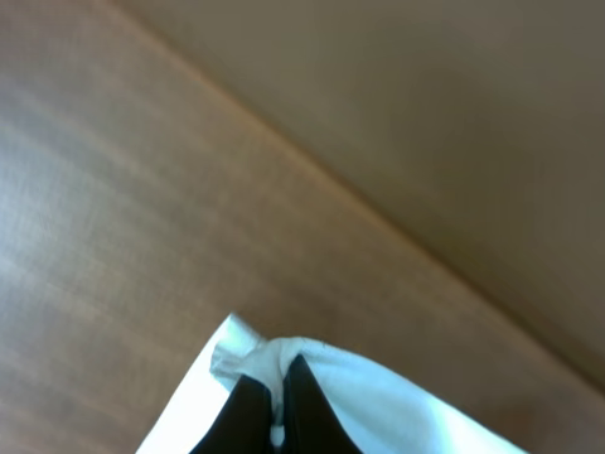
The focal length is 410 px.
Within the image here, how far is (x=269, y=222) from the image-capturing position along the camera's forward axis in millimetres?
312

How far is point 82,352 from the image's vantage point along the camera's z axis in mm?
248

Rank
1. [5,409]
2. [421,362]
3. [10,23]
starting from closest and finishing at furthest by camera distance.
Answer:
1. [5,409]
2. [10,23]
3. [421,362]

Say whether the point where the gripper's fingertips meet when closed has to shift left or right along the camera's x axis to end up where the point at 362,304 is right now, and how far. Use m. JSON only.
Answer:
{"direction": "right", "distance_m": 0.053}

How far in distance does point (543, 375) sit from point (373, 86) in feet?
1.01

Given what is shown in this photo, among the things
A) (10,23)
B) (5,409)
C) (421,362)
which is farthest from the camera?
(421,362)

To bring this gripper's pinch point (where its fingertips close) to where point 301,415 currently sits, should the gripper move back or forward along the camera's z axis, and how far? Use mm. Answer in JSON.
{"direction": "back", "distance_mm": 30}

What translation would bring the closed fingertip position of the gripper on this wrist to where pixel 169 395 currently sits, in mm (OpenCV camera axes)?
(-81, 76, 168)

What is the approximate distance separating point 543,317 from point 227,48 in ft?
1.12

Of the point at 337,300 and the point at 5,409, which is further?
the point at 337,300

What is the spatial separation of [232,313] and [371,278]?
0.386 feet

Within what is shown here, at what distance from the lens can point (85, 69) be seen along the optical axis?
28.1cm

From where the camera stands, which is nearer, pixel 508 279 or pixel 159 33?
pixel 159 33

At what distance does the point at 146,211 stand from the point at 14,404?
0.457 feet

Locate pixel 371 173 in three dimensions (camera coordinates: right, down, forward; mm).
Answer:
(54, -42, 327)

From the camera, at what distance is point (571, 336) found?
36.6 cm

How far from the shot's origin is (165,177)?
0.29 metres

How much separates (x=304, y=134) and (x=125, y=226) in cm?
15.0

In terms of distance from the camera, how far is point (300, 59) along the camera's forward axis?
294mm

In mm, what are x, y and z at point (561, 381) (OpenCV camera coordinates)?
(243, 145, 394)

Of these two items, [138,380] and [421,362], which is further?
[421,362]

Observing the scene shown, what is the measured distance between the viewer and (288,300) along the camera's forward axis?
0.31 m

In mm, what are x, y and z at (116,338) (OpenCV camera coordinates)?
(-120, 72, 257)

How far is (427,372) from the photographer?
34.1 cm

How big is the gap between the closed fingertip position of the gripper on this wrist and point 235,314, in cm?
20.0

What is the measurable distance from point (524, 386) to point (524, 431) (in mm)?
38

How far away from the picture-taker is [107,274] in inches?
10.31
